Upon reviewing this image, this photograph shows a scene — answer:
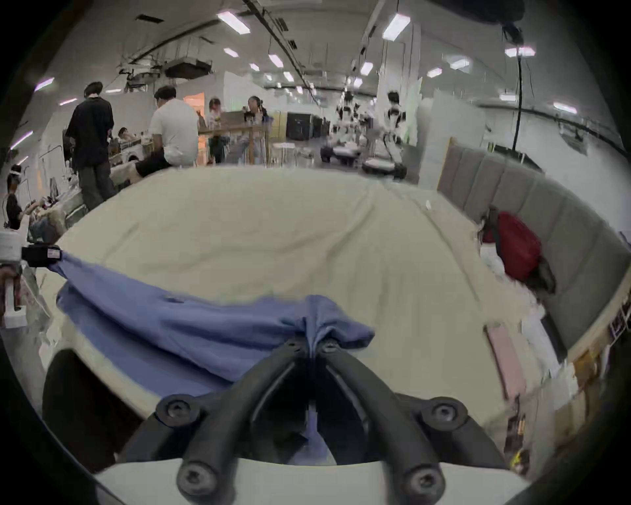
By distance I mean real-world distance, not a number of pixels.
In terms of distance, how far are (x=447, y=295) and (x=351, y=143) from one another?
12.653 feet

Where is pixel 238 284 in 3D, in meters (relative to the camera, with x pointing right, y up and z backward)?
(-0.129, -0.053, -0.291)

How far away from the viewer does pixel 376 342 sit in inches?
9.17

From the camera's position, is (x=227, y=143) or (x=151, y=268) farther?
(x=227, y=143)

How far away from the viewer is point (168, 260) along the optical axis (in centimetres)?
31.2

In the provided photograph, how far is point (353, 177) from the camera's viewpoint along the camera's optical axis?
92.8 centimetres

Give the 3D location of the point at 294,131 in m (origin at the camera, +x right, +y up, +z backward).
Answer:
(-0.826, 4.890, -6.493)

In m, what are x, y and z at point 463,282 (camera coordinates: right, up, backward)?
(0.338, -0.069, -0.337)

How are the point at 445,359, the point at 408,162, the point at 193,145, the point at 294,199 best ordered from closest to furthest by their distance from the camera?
1. the point at 445,359
2. the point at 294,199
3. the point at 193,145
4. the point at 408,162

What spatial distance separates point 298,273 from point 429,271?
0.282m

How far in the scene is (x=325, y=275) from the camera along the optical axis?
12.97 inches

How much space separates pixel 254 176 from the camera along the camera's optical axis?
80.1 centimetres

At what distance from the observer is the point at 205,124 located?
1.688 meters

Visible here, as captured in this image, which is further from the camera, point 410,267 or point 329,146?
point 329,146

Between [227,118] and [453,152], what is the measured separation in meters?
2.290

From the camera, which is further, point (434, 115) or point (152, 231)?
point (434, 115)

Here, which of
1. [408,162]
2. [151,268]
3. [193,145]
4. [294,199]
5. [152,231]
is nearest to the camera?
[151,268]

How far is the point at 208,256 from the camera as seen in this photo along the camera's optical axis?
0.336 m

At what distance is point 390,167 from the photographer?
250.7cm

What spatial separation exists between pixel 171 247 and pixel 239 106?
7797 mm

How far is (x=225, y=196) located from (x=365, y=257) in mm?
515

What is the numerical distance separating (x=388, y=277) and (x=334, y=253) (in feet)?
0.393

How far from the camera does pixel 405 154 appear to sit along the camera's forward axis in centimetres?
297.4
